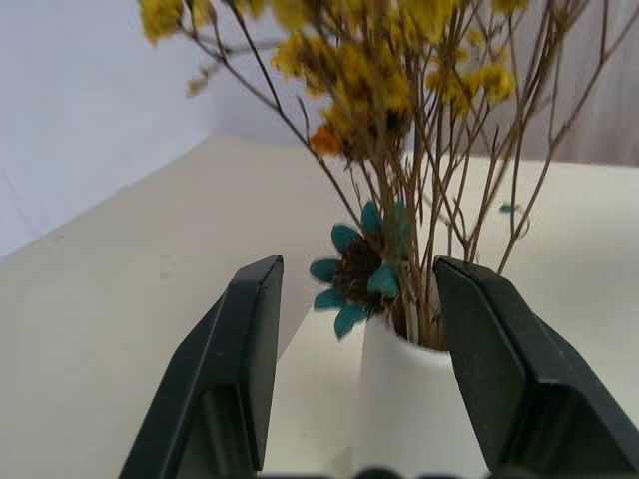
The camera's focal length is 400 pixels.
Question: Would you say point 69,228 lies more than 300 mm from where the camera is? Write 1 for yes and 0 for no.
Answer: 1

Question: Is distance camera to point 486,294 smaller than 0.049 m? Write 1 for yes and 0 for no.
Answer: 0

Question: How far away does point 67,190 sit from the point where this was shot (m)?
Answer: It's 0.540 m away.

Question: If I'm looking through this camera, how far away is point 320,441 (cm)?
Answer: Estimated at 25.7 cm.

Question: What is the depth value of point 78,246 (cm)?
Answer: Depth: 49.2 cm.

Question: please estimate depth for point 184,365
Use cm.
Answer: The depth is 6.4 cm.

